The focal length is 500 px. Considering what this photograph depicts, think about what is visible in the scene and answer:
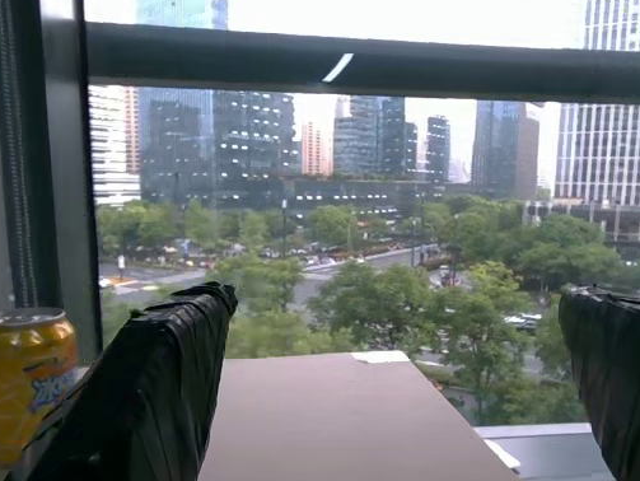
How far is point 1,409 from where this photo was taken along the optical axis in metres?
0.378

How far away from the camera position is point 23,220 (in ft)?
2.556

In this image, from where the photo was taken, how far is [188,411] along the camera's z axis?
0.252ft

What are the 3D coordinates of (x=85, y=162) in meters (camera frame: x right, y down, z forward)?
(-0.417, -0.139, 0.911)

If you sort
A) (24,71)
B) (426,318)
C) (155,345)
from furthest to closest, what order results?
(426,318) > (24,71) > (155,345)

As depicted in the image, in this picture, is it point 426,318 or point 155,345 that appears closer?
point 155,345

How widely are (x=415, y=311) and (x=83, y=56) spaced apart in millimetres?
788

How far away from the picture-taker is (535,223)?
1.044 meters

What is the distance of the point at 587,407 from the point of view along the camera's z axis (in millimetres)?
86

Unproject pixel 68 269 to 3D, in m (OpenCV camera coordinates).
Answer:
(-0.413, 0.047, 0.833)

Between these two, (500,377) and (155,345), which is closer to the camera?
(155,345)

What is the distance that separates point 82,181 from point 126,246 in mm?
146

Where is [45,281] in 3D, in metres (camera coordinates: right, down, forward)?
(-0.431, 0.065, 0.795)

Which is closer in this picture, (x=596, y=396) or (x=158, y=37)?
(x=596, y=396)

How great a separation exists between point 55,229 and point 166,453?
835 mm

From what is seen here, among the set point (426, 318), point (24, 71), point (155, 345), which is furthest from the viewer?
point (426, 318)

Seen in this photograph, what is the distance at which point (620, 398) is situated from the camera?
2.99 inches

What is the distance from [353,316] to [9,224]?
2.034 ft

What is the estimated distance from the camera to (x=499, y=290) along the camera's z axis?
41.06 inches

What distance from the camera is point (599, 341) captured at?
83 millimetres

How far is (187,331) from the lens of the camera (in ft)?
0.256
